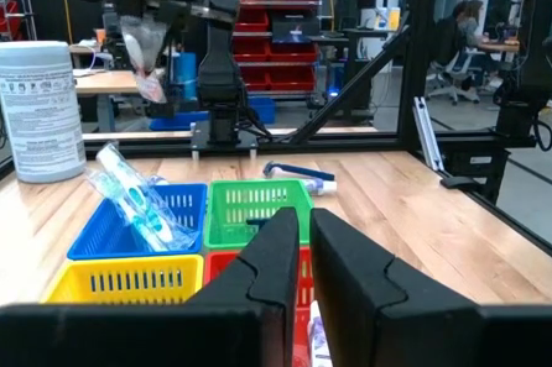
lateral gap from the jaws to the blue basket at (107, 241) - Left 17.0 centimeters.
the blue basket at (107, 241) vert. offset from the gripper axis, wrist cam - Down 15.5 centimeters.
